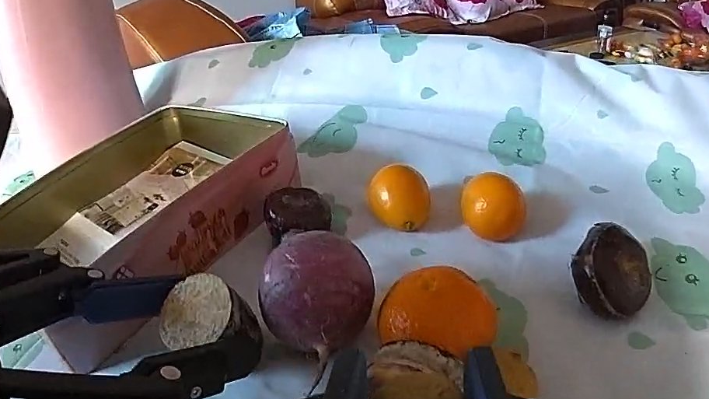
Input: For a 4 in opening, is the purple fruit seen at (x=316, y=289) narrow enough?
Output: yep
